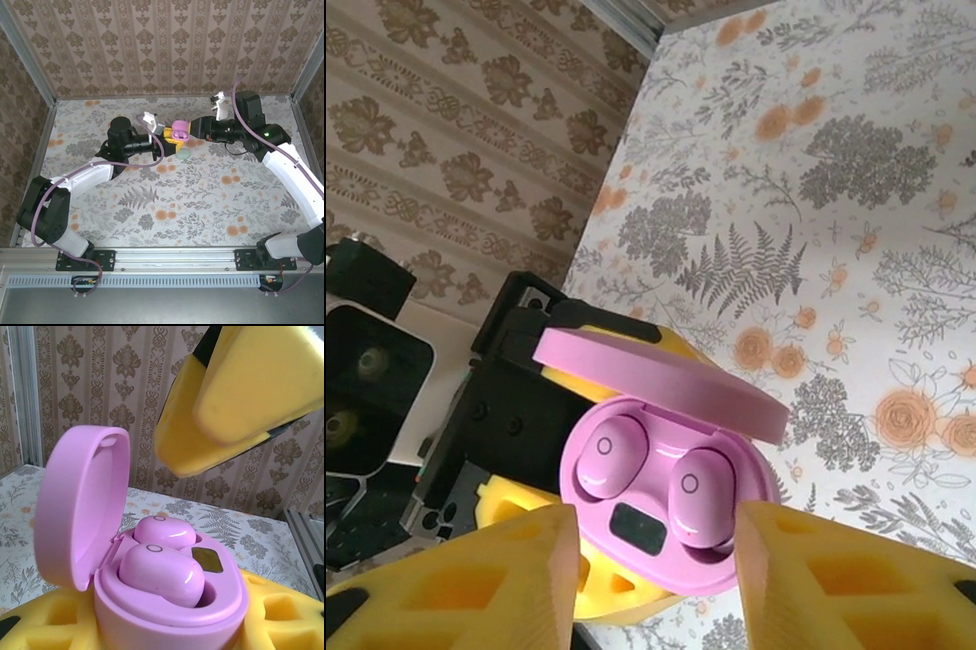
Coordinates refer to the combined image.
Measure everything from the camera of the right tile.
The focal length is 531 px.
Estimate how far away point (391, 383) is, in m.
0.150
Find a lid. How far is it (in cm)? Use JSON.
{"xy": [661, 373], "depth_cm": 9.7}
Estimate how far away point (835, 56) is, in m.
0.506
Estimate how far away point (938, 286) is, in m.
0.376
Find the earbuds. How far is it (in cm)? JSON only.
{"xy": [615, 454], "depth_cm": 13.0}
